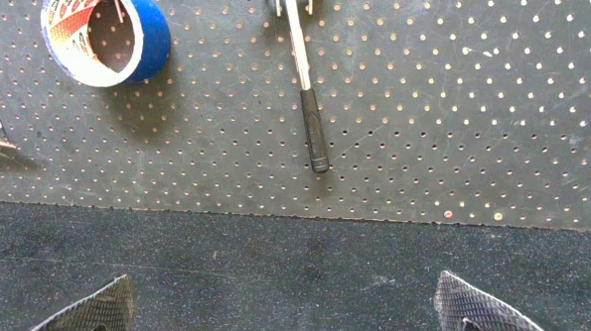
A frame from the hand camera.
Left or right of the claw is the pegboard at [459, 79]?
right
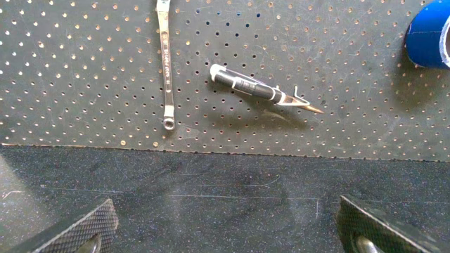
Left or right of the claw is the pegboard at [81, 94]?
left
